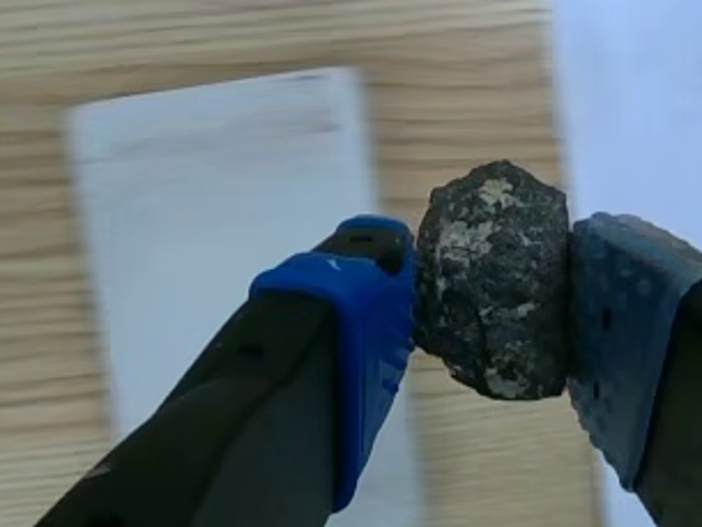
<question>The point at [24, 491] — depth? (Unit: cm)</question>
<answer>~20.4 cm</answer>
<question>The point at [360, 302] — depth? (Unit: cm)</question>
<answer>~11.4 cm</answer>
<question>The point at [136, 205] — depth? (Unit: cm)</question>
<answer>~18.8 cm</answer>
